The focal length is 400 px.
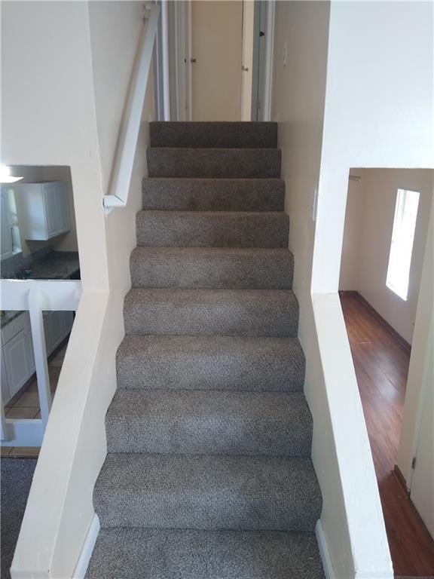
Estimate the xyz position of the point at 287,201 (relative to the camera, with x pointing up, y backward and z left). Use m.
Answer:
(0.51, -2.34, -0.41)

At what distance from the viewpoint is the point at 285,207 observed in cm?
241

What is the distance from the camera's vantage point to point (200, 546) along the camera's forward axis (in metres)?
1.51

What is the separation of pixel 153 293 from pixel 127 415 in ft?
2.11

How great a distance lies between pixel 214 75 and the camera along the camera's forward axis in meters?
4.61

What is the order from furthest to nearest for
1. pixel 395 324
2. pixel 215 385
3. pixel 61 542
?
pixel 395 324 > pixel 215 385 > pixel 61 542

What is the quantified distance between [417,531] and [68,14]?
2729 millimetres

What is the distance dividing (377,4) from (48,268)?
236 cm

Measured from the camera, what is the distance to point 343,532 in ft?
4.07

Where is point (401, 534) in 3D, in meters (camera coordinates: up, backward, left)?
(-1.21, -1.98, -0.91)

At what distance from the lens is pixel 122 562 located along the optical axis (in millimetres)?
1438

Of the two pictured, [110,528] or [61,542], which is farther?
[110,528]

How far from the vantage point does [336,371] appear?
4.86 ft

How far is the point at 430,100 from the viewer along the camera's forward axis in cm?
145

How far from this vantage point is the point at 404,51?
4.64ft

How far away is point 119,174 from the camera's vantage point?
5.33 feet

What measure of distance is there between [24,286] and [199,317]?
2.77 feet

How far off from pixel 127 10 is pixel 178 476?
7.11 feet

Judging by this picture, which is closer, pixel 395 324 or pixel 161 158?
pixel 161 158

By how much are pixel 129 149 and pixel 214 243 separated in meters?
0.78

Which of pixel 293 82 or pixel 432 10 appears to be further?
pixel 293 82

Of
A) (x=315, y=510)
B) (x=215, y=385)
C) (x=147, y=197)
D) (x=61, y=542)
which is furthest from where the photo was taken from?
(x=147, y=197)

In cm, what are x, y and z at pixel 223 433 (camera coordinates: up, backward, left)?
(-61, -170, -3)
